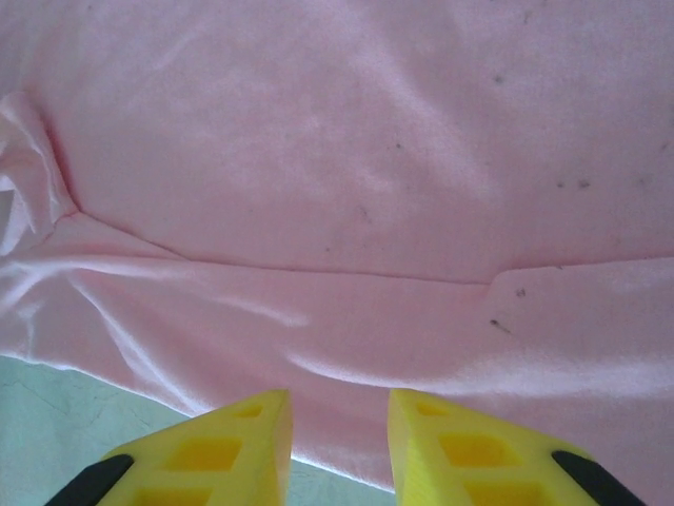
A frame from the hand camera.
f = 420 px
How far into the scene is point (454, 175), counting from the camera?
The depth is 14.6 cm.
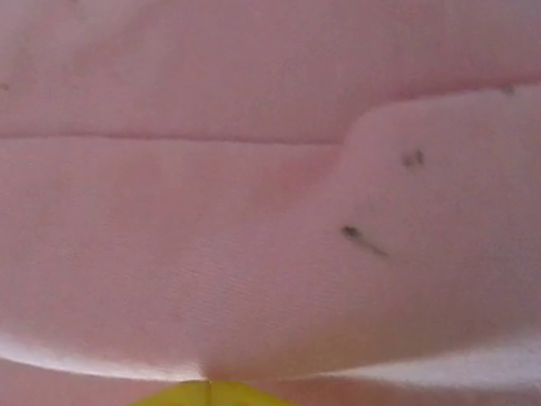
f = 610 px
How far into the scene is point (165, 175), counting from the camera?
The depth is 10.3 cm.
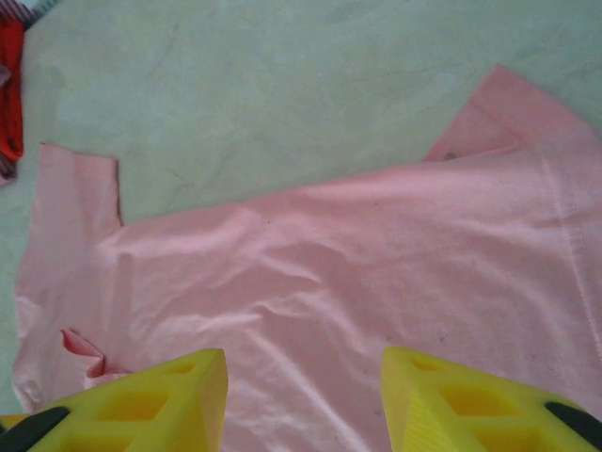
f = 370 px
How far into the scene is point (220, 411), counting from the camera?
The depth is 8.7 cm.
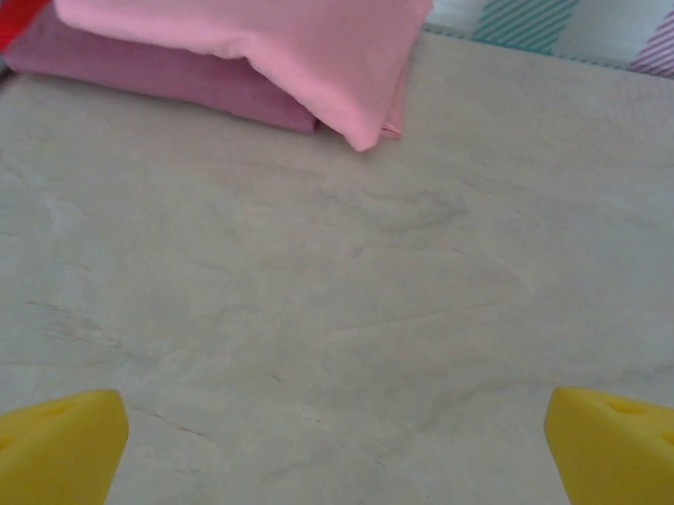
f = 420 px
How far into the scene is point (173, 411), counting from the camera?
The depth is 18.2 cm.
